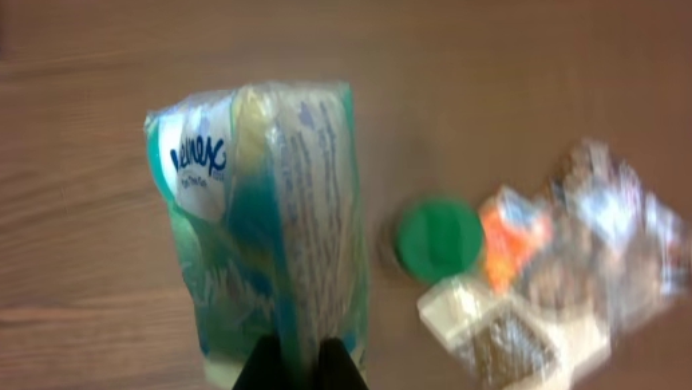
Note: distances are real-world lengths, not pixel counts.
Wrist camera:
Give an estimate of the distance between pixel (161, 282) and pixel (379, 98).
Approx. 10.2 inches.

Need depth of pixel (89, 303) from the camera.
Approx. 14.4 inches.

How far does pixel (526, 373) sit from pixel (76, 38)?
Approx. 19.7 inches.

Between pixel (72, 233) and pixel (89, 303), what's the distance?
Approx. 2.5 inches.

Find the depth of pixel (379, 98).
Approx. 16.1 inches.

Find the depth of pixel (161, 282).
Approx. 14.7 inches.

